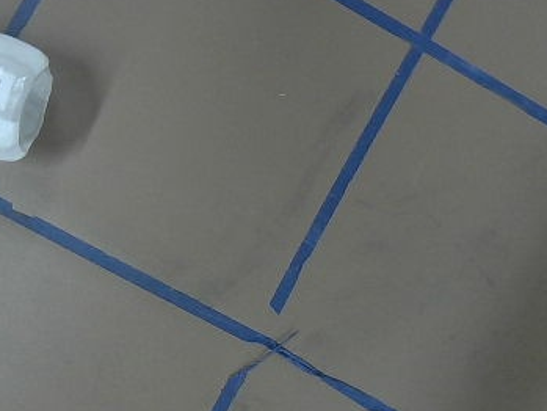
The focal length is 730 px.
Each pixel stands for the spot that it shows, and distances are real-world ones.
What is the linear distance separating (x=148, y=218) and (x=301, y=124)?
12.5 centimetres

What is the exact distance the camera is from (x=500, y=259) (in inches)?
20.72

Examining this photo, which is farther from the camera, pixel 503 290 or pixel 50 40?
pixel 503 290

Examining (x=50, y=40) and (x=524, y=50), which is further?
(x=524, y=50)

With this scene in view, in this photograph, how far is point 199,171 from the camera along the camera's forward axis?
502 mm

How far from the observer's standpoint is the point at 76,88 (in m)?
0.493

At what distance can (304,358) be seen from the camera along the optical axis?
51.3cm

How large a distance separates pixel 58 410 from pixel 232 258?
158 millimetres

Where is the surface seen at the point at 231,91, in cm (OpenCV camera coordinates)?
(-2.9, -7.8, 50.3)

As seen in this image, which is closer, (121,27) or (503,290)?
(121,27)

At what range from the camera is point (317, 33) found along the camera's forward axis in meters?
0.508

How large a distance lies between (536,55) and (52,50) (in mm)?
340

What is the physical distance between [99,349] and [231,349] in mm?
90

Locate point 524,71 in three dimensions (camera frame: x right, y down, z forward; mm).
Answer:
(180, -96, 524)

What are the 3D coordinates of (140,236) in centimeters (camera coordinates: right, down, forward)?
(-9.1, 2.1, 49.9)

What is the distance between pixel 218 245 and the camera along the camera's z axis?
1.656ft

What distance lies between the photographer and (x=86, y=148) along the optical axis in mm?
494

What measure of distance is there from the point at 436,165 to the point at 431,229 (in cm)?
4.6

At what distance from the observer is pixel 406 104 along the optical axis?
1.693ft

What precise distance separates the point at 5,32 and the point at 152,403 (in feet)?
0.887

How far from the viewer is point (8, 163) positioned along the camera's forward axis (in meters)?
0.489
